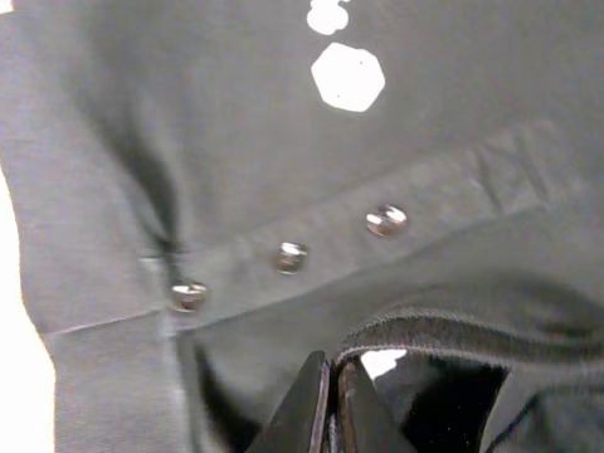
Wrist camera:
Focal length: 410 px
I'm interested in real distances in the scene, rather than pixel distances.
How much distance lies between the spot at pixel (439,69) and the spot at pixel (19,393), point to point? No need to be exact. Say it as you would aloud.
twenty-three centimetres
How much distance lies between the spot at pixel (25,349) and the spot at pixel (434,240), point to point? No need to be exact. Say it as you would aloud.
nineteen centimetres
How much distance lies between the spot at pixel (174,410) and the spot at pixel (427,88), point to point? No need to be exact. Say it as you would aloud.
fifteen centimetres
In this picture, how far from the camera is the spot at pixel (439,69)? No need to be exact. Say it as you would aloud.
fourteen centimetres
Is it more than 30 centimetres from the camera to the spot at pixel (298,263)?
no
